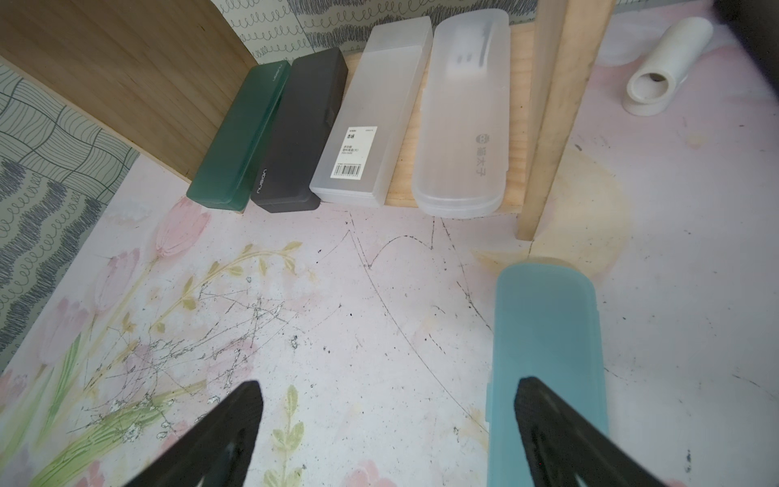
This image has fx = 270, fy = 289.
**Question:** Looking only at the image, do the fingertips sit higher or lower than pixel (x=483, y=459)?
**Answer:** higher

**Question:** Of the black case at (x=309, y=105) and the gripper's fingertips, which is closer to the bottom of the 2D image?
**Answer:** the gripper's fingertips

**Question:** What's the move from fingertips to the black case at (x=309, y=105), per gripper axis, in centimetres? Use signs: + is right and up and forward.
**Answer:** [-8.7, +7.5, +26.8]

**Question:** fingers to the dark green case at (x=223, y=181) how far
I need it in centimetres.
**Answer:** 29.7

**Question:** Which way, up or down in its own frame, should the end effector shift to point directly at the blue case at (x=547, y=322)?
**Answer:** down

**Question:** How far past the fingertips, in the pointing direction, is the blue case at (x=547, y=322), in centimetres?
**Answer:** 10.7

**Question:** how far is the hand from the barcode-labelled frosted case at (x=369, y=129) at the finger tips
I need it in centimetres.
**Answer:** 22.0

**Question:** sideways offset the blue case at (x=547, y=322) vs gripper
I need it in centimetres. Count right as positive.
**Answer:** +12.9

